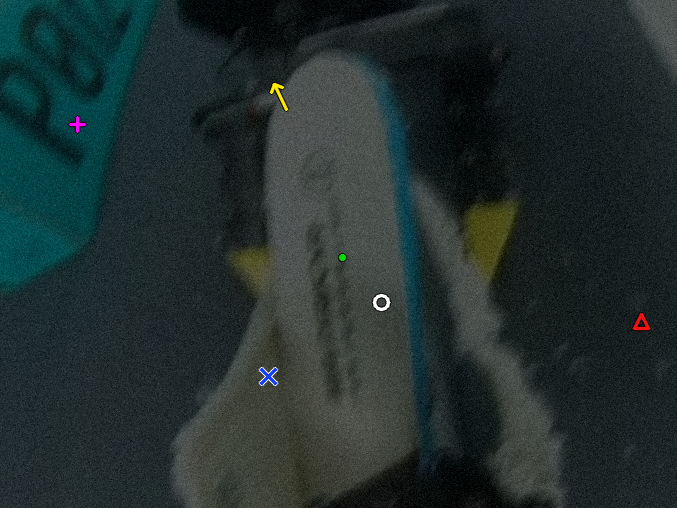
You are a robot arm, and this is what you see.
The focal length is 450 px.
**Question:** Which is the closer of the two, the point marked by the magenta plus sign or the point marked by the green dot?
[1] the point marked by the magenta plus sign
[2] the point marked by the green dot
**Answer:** 2

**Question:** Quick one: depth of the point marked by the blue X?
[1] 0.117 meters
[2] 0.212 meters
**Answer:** 1

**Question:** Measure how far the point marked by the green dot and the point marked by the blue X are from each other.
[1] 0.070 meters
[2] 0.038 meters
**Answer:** 2

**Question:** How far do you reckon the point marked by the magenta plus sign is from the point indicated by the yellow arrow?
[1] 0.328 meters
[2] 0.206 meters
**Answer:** 2

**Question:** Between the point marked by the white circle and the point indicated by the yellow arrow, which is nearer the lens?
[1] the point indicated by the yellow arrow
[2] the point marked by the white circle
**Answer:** 2

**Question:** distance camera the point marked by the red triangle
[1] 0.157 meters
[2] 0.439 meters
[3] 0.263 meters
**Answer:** 1

